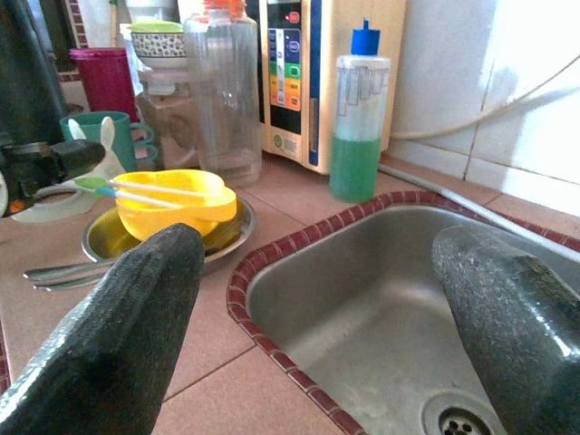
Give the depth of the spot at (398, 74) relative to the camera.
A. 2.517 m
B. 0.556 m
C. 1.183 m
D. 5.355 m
B
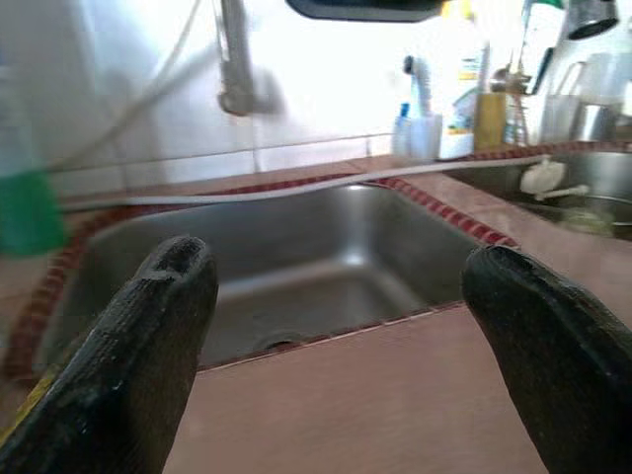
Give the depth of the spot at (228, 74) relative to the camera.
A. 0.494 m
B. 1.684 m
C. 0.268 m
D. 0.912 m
A
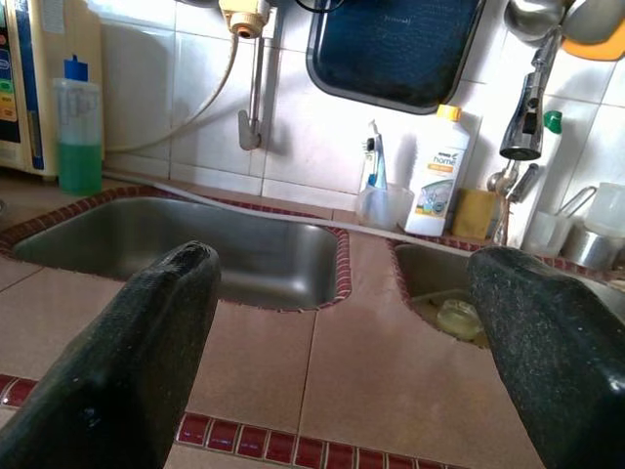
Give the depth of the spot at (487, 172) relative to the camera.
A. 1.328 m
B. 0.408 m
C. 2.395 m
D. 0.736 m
D
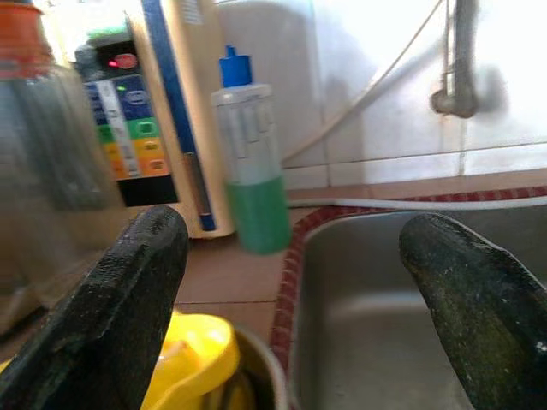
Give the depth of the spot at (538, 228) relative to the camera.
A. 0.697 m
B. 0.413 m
B
